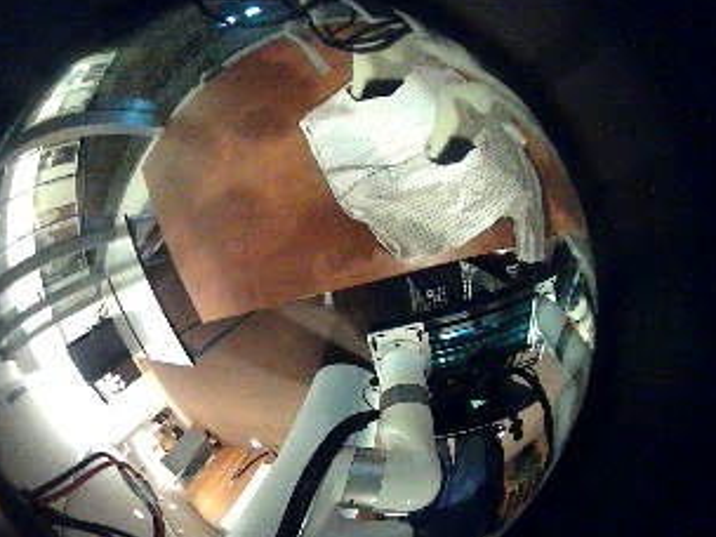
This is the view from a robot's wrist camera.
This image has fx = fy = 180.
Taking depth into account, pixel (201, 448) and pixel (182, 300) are 478.5 centimetres apart.
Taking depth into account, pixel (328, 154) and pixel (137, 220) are 91.7 centimetres apart.
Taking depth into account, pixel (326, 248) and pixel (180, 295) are 212.2 centimetres apart.
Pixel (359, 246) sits 31.6 centimetres from the camera.
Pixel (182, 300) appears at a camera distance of 128.3 centimetres.
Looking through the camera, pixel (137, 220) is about 38.1 centimetres away.
